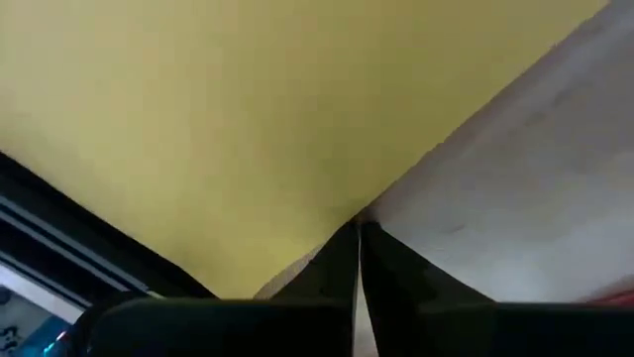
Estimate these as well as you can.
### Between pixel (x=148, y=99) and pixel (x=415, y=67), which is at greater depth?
That would be pixel (x=148, y=99).

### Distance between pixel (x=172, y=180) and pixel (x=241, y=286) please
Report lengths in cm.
Best guess: 5.7 cm.

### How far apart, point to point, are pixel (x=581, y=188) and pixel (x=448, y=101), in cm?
Roughly 4.0 cm in a straight line.

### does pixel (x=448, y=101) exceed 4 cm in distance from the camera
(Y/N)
Y

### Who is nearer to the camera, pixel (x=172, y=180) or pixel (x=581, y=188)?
Pixel (x=581, y=188) is in front.

